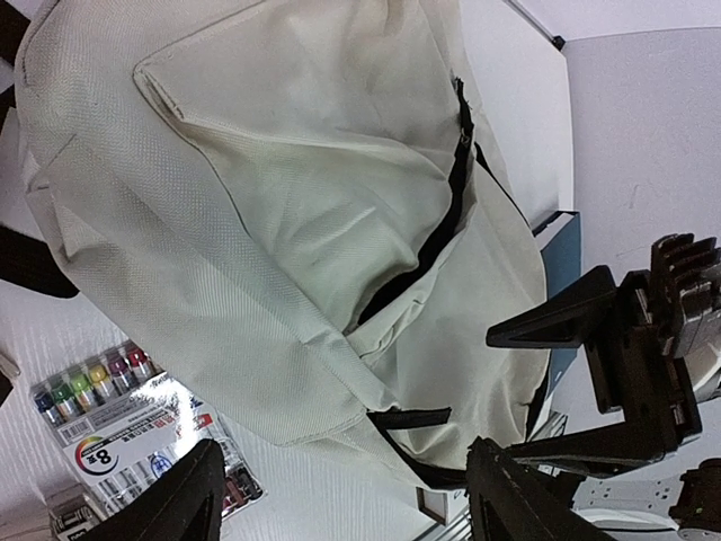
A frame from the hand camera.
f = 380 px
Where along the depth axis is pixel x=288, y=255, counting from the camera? About 15.2 cm from the camera.
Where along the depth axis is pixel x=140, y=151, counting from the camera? About 10.7 cm from the camera.
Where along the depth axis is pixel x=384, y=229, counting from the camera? About 17.8 cm from the camera.
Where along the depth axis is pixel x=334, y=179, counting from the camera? About 16.5 cm from the camera.
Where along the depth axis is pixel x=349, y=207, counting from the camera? About 16.7 cm from the camera.
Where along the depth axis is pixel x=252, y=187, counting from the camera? About 14.4 cm from the camera.
